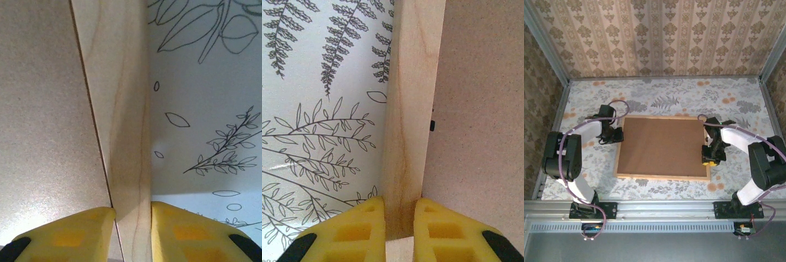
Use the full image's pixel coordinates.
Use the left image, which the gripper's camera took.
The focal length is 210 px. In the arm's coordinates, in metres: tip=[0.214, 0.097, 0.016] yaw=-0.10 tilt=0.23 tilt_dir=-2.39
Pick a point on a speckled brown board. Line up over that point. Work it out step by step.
Speckled brown board: pixel (20, 120)
Where the gripper would land: (128, 208)
Error right in the image ≈ -0.042 m
Error up in the image ≈ 0.040 m
Image right, in the arm's axes = (cos(yaw), sin(yaw)) = (cos(-0.10), sin(-0.10)) = (0.995, -0.100)
Image up, in the arm's axes = (-sin(yaw), cos(yaw)) = (0.100, 0.995)
Move = error right × image right + error up × image up = -0.042 × (0.995, -0.100) + 0.040 × (0.100, 0.995) = (-0.038, 0.044) m
Goal = tip + move = (0.214, 0.097) + (-0.038, 0.044) = (0.176, 0.141) m
Distance to move = √((-0.038)² + 0.044²) = 0.058 m
Lined up before moving (within 0.02 m)? 0.058 ≥ 0.02, so no
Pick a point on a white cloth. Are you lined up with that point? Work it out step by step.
White cloth: pixel (222, 71)
Where the gripper would land: (128, 208)
Error right in the image ≈ 0.027 m
Error up in the image ≈ 0.060 m
Image right, in the arm's axes = (cos(yaw), sin(yaw)) = (cos(-0.10), sin(-0.10)) = (0.995, -0.100)
Image up, in the arm's axes = (-sin(yaw), cos(yaw)) = (0.100, 0.995)
Move = error right × image right + error up × image up = 0.027 × (0.995, -0.100) + 0.060 × (0.100, 0.995) = (0.033, 0.057) m
Goal = tip + move = (0.214, 0.097) + (0.033, 0.057) = (0.247, 0.154) m
Distance to move = √(0.033² + 0.057²) = 0.066 m
Lined up (within 0.02 m)? 0.066 ≥ 0.02, so no
